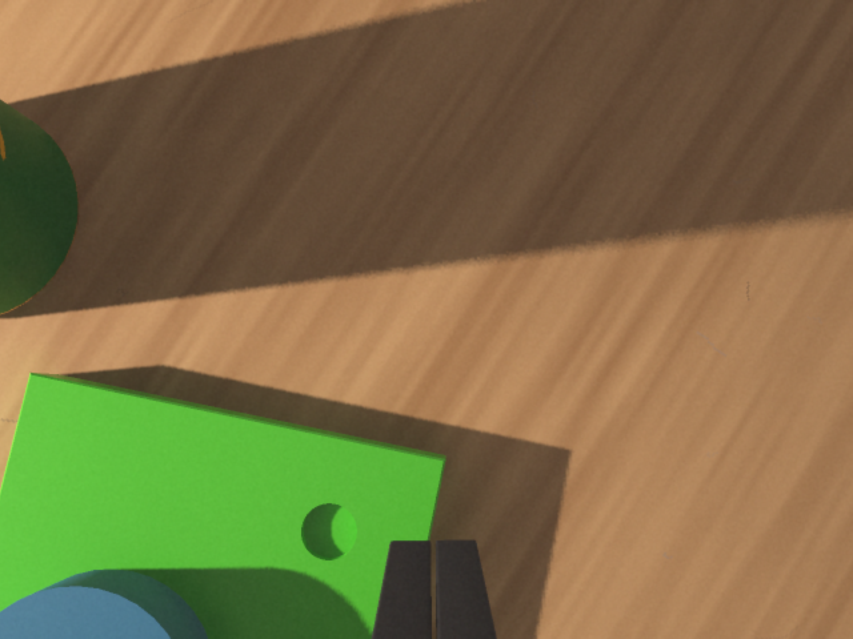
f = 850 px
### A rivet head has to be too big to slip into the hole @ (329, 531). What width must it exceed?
0.5 inches

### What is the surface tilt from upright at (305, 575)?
90°

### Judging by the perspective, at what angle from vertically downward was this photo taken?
6°

